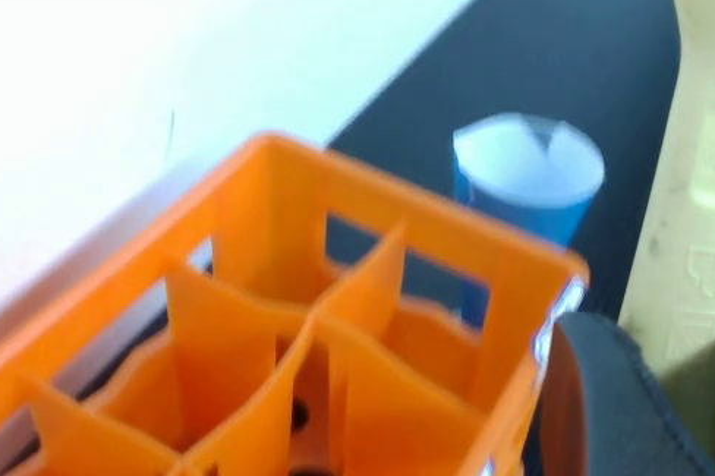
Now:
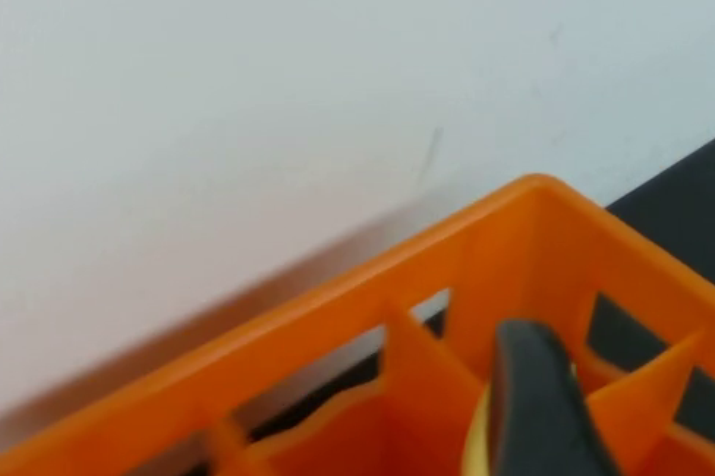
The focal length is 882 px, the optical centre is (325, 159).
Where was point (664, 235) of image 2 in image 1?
[362, 150]
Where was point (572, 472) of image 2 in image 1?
on the gripper
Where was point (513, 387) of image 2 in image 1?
on the gripper
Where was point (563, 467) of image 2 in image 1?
on the gripper
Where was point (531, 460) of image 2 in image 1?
on the gripper
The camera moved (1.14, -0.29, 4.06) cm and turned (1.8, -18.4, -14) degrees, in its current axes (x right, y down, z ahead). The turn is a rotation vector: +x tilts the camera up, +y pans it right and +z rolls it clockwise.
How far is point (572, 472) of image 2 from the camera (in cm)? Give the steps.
Match in image 1: it moves with the camera, so can't triangulate
Estimated depth ≈ 7.7 cm
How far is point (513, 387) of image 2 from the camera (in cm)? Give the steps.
Match in image 1: it moves with the camera, so can't triangulate
Estimated depth ≈ 9.2 cm
